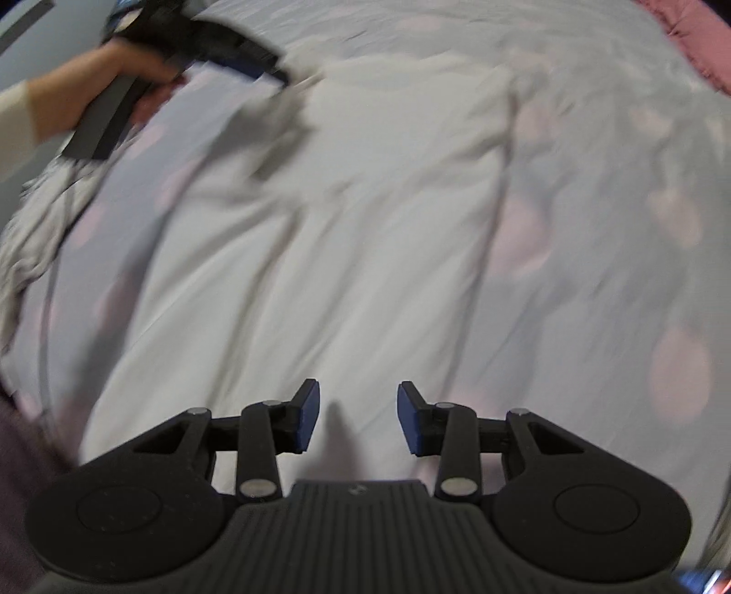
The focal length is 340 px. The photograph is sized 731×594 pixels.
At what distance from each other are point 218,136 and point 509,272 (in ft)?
1.143

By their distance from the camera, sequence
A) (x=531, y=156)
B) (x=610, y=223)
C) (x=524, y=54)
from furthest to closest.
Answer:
(x=524, y=54) → (x=531, y=156) → (x=610, y=223)

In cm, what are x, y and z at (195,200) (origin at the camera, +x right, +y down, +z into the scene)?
(-16.7, -11.2, 30.8)

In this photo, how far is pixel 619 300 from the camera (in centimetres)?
19.5

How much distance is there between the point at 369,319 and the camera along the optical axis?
0.227 meters

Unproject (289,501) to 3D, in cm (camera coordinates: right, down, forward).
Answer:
(-1.2, 3.4, 5.3)

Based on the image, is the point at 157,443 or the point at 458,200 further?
the point at 458,200

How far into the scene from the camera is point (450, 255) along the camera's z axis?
0.233 meters

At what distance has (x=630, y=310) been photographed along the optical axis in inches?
7.49

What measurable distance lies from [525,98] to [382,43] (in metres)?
0.224

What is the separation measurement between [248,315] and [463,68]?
0.362 m

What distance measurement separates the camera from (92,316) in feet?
0.951

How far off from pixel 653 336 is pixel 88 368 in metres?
0.501

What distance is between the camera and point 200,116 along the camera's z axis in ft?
1.238

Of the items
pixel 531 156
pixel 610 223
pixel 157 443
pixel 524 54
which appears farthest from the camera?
pixel 524 54

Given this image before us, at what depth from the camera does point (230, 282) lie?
261 millimetres

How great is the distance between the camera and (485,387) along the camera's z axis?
0.197 meters

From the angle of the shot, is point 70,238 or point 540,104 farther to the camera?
point 70,238

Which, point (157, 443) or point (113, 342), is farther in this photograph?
point (113, 342)

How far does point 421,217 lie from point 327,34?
1.361 ft

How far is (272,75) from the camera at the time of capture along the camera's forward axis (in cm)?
26.7

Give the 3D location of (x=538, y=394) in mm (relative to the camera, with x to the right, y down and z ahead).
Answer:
(111, 52, 188)

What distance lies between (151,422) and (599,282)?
356mm
